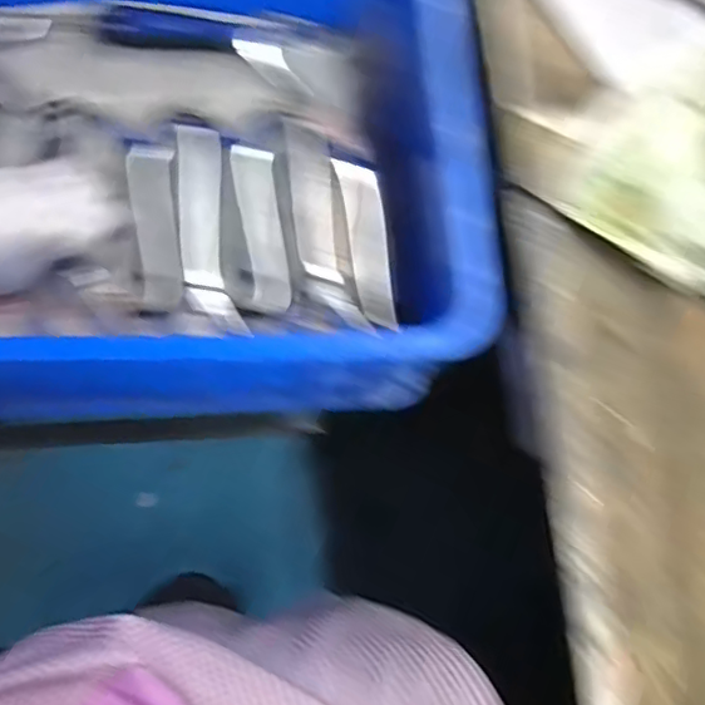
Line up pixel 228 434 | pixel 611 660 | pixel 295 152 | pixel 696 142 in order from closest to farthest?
pixel 611 660
pixel 696 142
pixel 295 152
pixel 228 434

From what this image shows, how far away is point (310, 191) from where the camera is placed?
1.758 feet

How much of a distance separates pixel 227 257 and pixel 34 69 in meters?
0.244

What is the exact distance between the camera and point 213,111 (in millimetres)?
574

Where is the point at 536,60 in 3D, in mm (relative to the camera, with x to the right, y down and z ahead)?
(119, -191, 465)

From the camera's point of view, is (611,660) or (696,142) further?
(696,142)

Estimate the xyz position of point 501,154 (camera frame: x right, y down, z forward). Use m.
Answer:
(0.093, -0.125, 0.450)

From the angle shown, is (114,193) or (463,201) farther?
(114,193)

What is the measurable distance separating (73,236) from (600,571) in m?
0.377

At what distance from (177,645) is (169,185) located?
33.0 cm

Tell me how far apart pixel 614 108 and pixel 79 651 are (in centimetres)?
48.2

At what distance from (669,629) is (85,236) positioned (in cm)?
41.7

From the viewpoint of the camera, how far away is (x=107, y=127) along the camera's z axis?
53.9 centimetres

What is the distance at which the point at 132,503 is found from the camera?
3.575 ft

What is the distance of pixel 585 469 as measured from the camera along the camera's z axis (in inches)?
16.09

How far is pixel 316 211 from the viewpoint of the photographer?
532mm

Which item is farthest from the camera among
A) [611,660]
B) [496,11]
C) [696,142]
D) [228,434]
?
[228,434]

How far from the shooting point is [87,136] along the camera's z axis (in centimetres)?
51.8

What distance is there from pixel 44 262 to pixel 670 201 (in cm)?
38.7

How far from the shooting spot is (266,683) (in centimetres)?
45.6

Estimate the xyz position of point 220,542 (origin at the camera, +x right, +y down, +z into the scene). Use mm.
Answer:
(-213, 303, 1130)

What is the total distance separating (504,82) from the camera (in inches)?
18.22

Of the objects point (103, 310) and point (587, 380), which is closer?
point (587, 380)
